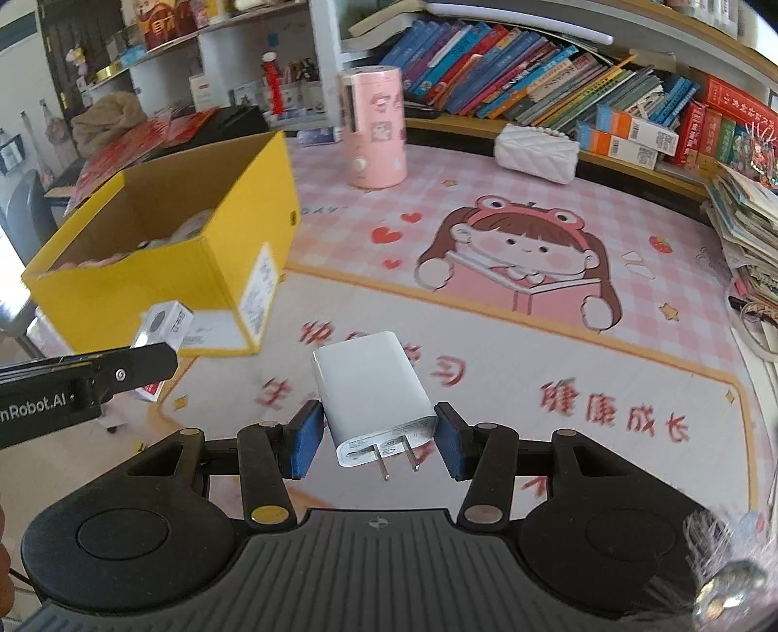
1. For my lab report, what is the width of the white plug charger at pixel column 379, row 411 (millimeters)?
Around 38 millimeters, I'd say.
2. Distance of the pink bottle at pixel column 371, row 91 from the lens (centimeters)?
Approximately 37.0 centimeters.
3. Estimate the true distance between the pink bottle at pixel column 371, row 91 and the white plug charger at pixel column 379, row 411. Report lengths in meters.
Close to 0.391 meters.
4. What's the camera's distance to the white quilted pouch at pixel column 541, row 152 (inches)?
The white quilted pouch at pixel column 541, row 152 sits about 17.1 inches away.
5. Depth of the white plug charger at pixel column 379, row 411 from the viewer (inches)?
Maybe 5.1 inches.
